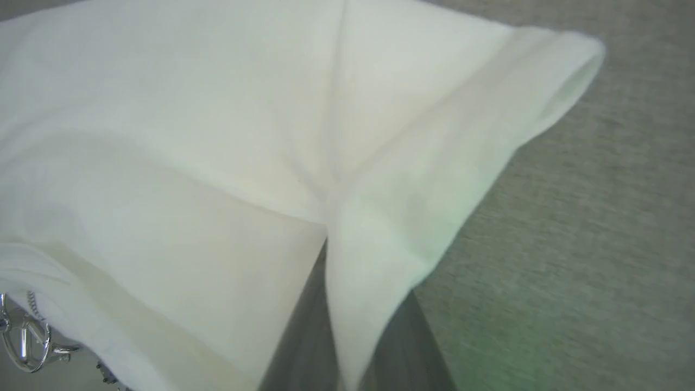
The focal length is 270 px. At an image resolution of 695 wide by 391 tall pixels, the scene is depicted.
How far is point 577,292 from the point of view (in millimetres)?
74

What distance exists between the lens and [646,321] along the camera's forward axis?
0.233ft

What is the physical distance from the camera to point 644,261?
7.2 cm

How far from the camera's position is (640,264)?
0.236 feet

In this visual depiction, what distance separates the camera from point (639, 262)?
7.2cm
